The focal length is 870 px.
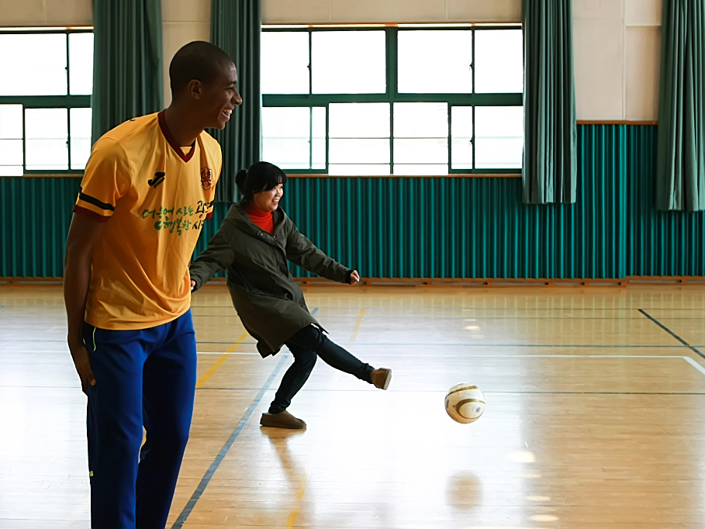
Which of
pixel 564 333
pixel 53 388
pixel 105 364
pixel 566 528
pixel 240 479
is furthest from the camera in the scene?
pixel 564 333

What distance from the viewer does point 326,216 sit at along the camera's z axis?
1088 cm

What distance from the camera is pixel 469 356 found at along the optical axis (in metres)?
6.19

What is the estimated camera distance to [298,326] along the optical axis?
163 inches

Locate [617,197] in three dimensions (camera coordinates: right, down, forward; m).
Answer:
(3.26, -0.82, 10.65)

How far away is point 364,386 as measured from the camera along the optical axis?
5.26 m

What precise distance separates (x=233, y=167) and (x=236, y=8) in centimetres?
192

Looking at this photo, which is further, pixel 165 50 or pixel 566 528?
pixel 165 50

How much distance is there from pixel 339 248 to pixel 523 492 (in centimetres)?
766

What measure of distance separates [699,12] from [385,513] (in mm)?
9050

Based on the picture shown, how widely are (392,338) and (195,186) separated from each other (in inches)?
190

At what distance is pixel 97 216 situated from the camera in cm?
204

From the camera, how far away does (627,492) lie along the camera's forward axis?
3339 millimetres

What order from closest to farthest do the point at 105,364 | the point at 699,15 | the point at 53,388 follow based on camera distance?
1. the point at 105,364
2. the point at 53,388
3. the point at 699,15

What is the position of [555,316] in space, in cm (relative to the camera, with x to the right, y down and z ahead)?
(194, 49, 828)

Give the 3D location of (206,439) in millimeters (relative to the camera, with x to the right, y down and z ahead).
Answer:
(-699, 839, 4158)

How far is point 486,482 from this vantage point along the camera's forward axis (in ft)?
11.4

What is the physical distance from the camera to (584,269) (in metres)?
10.7

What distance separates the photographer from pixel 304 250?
14.3 ft

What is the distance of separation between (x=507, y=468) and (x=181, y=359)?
1.85m

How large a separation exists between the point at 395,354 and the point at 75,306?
4.35m

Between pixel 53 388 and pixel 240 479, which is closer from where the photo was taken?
pixel 240 479

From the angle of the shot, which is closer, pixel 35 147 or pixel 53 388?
pixel 53 388
